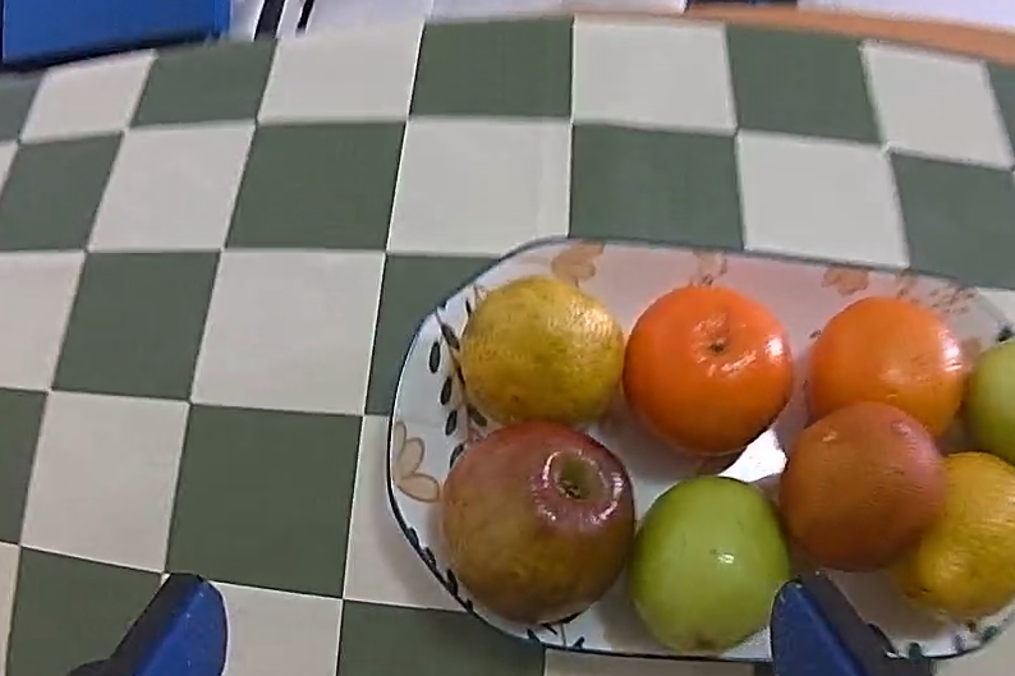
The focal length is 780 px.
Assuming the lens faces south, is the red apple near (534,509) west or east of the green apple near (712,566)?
east

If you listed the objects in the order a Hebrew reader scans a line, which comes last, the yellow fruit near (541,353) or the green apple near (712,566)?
the yellow fruit

